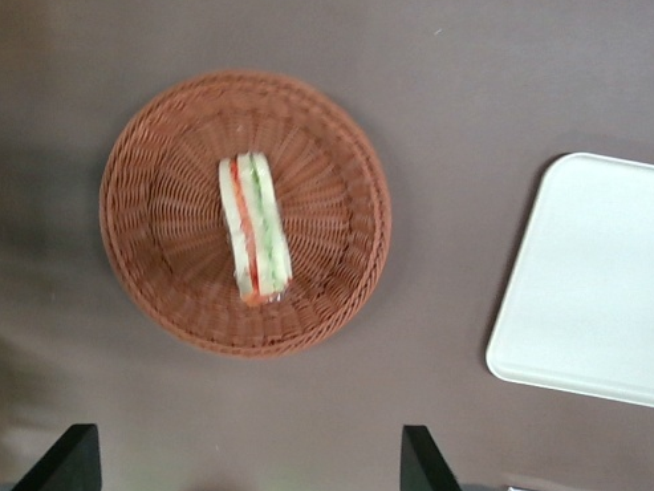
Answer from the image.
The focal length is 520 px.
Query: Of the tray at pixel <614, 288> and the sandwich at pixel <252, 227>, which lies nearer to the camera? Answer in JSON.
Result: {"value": "sandwich"}
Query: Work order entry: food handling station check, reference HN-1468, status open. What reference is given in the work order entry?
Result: The reference given is HN-1468.
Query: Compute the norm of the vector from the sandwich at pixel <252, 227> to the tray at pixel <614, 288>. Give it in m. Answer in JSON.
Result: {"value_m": 0.403}
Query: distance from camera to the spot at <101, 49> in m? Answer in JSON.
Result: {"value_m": 0.515}
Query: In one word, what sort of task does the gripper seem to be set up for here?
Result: Pick-and-place
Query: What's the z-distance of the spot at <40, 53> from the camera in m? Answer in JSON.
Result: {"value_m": 0.516}
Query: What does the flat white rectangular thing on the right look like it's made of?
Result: Probably smooth plastic
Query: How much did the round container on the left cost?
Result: I can't tell its price from a photo.
